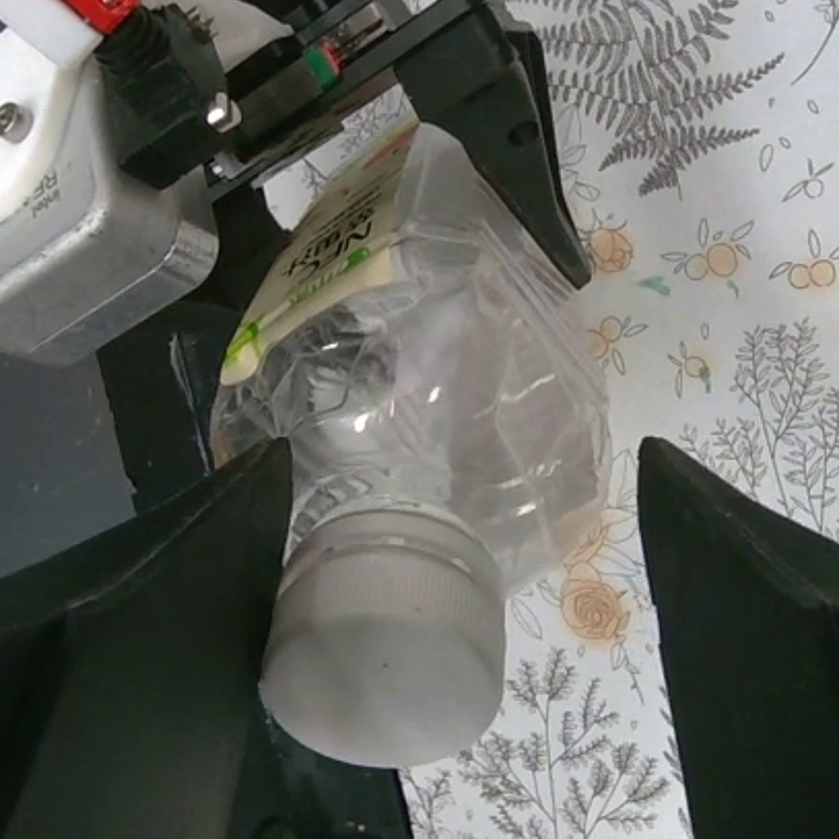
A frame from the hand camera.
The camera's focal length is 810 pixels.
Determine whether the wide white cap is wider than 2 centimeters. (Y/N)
Y.

